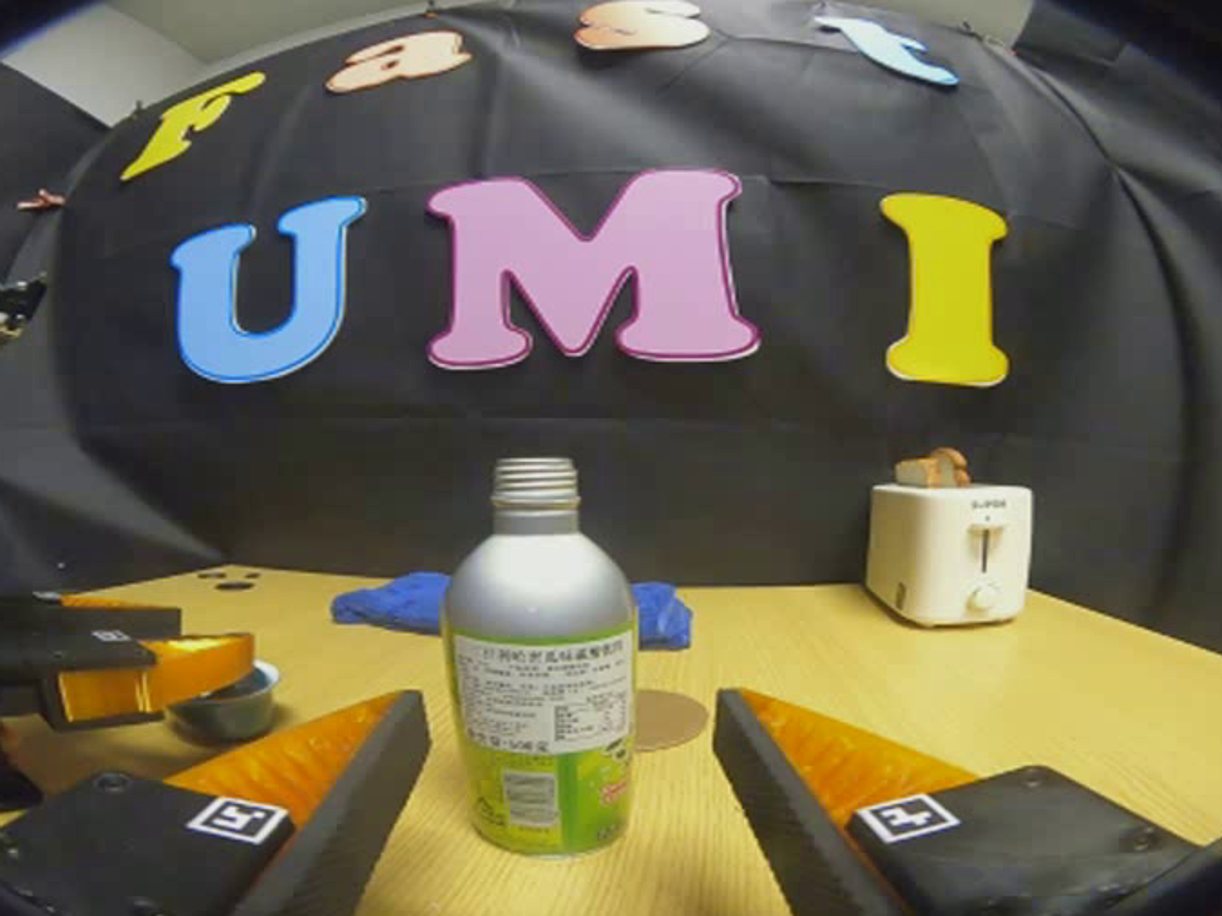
[INFO] proximity winner the bottle vs the round brown coaster: the bottle
[INFO] the blue towel z-depth: 23 inches
[INFO] point-to-point distance the round brown coaster at (668, 717)–the bottle at (540, 623): 9 inches
